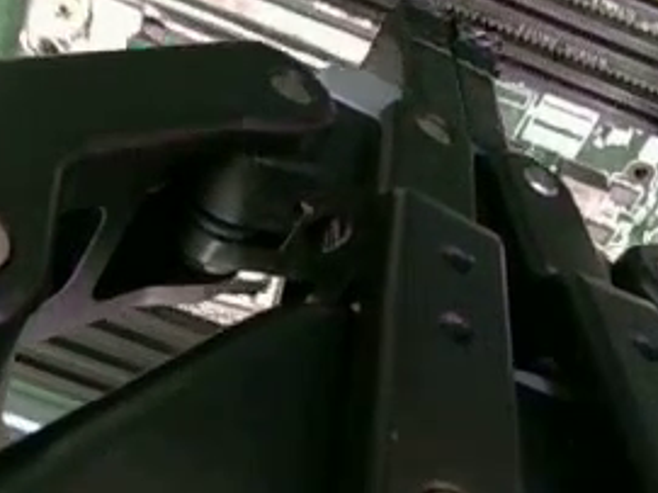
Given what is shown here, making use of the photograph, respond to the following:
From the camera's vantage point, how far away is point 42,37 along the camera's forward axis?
0.594ft

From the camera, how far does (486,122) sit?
0.13 metres

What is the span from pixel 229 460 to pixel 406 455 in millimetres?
13

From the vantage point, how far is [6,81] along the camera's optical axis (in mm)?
89

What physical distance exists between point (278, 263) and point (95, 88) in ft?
0.10

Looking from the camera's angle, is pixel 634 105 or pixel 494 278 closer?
pixel 494 278

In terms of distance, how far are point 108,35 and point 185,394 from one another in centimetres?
11.7

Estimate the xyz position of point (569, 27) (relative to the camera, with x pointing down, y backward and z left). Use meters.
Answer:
(-0.038, -0.165, -0.042)

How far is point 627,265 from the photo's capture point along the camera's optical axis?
0.391 feet

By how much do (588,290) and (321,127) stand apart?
1.33 inches

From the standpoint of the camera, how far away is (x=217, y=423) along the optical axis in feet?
0.24

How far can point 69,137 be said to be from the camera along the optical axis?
0.284 ft

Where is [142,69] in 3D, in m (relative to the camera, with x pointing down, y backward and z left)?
(-0.019, -0.100, 0.020)

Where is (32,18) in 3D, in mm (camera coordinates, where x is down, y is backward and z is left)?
(-43, -178, 55)

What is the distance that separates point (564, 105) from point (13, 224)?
127 millimetres

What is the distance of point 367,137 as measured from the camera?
0.388ft

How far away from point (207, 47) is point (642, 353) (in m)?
0.06

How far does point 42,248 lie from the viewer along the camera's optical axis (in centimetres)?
7.5

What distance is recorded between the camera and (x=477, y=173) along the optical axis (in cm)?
12.4
